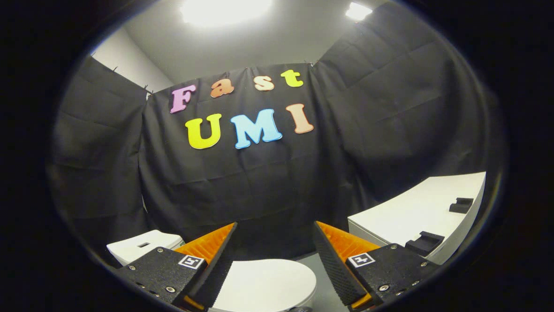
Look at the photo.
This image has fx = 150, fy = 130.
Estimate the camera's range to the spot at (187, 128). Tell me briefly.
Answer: The camera is 1075 mm from the spot at (187, 128).
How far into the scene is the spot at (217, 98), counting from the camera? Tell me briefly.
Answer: It's about 1168 mm away.
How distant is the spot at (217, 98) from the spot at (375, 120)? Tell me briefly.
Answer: It comes to 1234 mm.
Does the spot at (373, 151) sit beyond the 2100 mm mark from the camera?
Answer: Nope.
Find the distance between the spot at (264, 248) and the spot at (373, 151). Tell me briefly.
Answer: Approximately 1149 mm.
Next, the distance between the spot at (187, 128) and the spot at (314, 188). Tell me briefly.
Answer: They're about 1149 mm apart.
